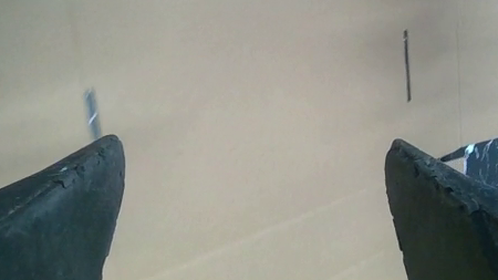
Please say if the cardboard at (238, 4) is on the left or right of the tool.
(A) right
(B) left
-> (B) left
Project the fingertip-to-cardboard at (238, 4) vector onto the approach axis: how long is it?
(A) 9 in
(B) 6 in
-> (B) 6 in
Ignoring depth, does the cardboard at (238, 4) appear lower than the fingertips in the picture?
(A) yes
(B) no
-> (B) no
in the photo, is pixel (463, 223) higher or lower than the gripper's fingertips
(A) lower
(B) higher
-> (A) lower
